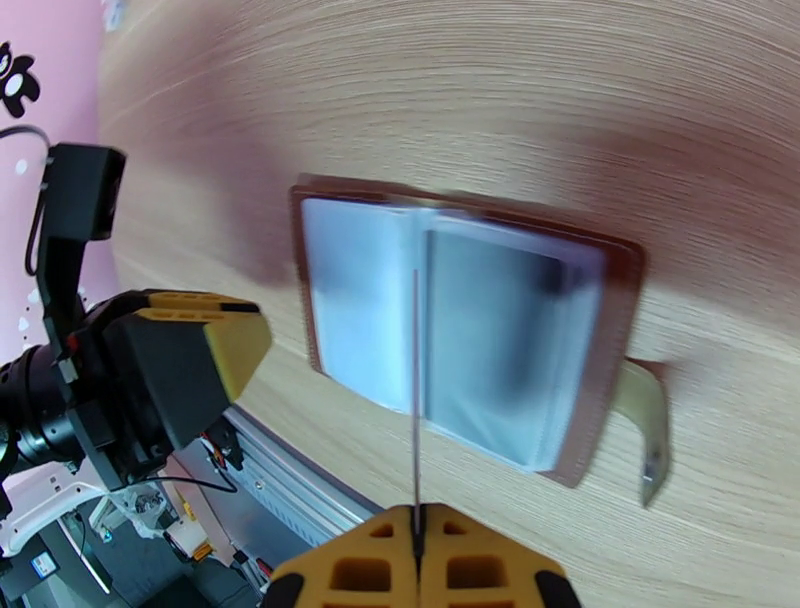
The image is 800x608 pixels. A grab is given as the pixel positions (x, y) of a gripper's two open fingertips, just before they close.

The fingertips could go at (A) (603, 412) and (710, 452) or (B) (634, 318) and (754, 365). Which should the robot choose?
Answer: A

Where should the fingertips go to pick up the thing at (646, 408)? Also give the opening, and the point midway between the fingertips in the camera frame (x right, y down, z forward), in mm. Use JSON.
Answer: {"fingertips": [[620, 414], [696, 446]], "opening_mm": 31, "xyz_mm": [82, 39, 117]}

